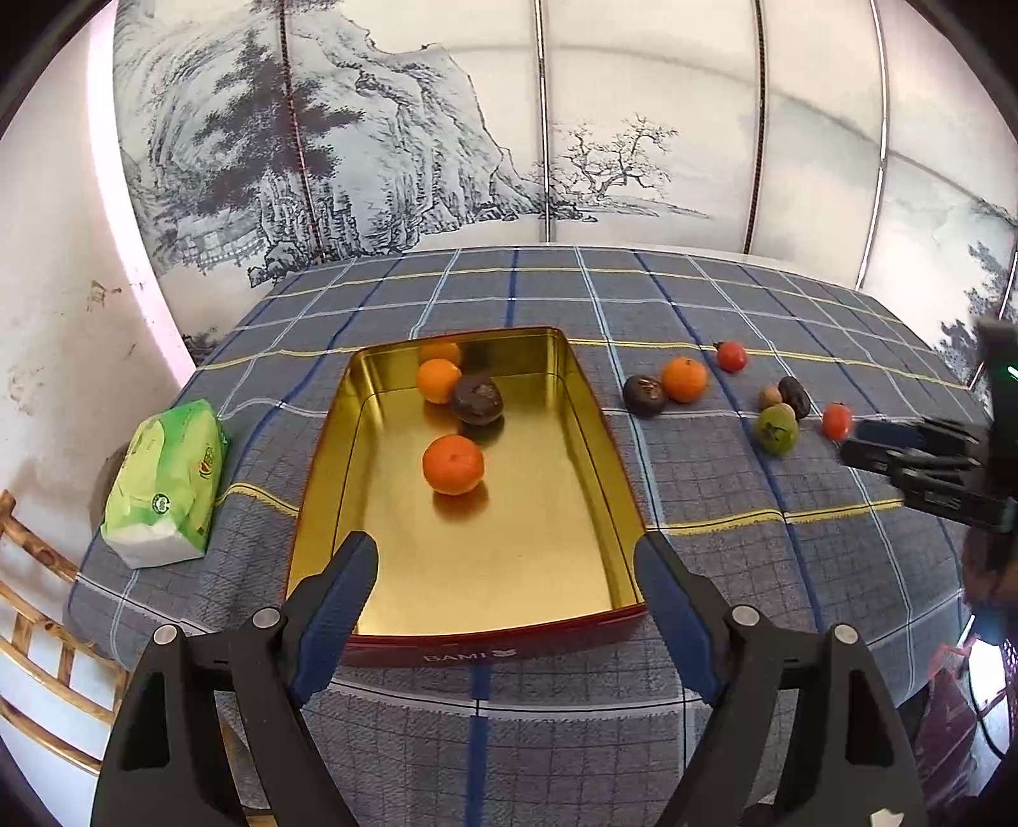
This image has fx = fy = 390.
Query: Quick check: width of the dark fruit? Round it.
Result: 0.04 meters
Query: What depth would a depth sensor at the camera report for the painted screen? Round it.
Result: 0.60 meters
